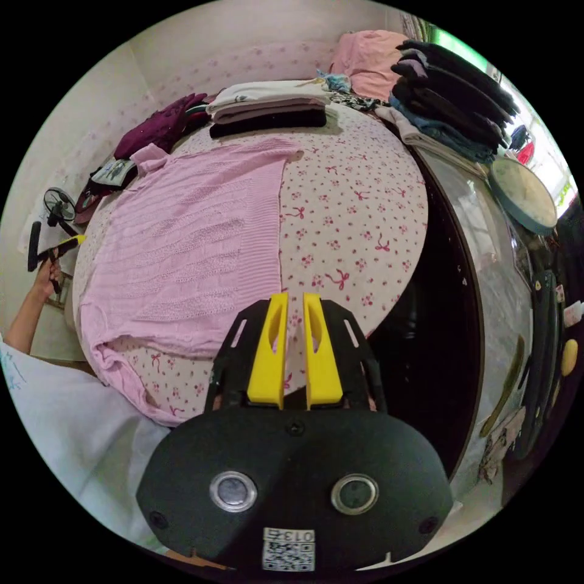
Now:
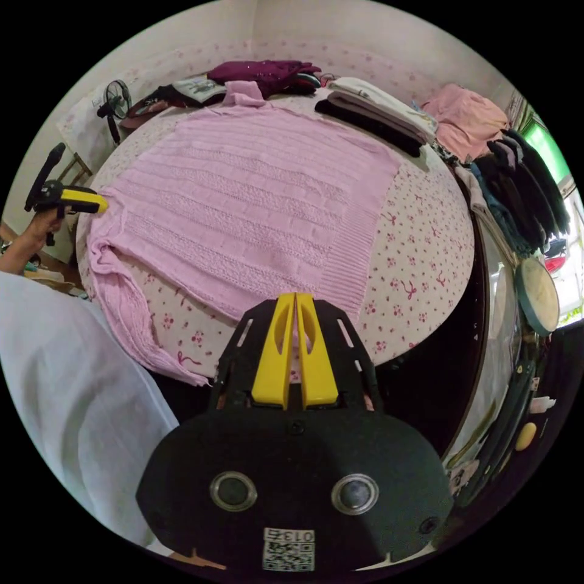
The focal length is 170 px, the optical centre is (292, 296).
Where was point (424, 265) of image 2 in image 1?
[353, 241]
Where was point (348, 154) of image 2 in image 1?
[245, 169]
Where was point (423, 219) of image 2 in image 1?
[340, 190]
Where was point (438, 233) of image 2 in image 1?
[366, 193]
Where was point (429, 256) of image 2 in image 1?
[357, 227]
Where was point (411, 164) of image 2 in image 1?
[318, 136]
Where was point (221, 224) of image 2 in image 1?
[159, 301]
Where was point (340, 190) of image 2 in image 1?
[239, 215]
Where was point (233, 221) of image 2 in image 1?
[165, 294]
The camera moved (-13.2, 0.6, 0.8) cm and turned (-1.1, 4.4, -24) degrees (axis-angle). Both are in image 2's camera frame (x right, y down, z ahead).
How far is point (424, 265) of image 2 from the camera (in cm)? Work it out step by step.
Match in image 1: (353, 241)
Lens distortion: too large to triangulate
Depth ~ 24.9 cm
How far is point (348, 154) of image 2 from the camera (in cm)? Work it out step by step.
Match in image 1: (245, 169)
Lens distortion: too large to triangulate
Depth ~ 29.6 cm
